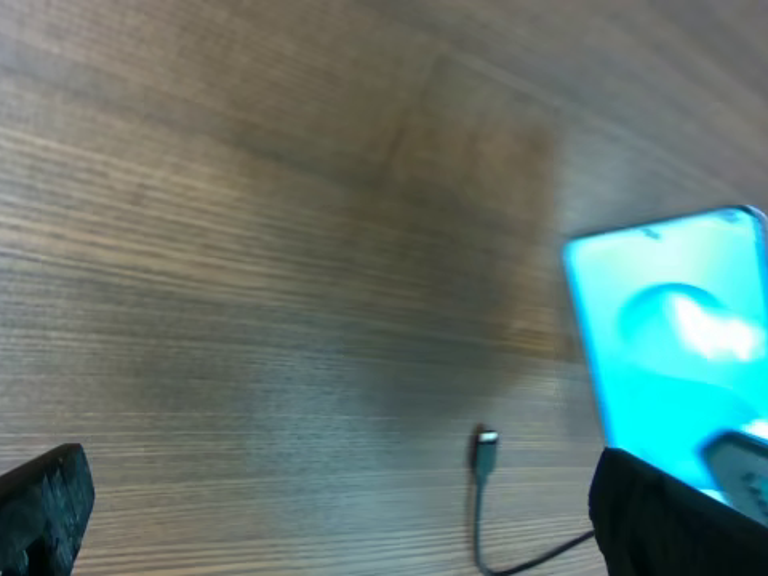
For the fingertips to be even with the phone near <717, 386>, the arm must advance 0.105 m.
The sideways correction needed to align the end effector with the phone near <717, 386> is 0.155 m right.
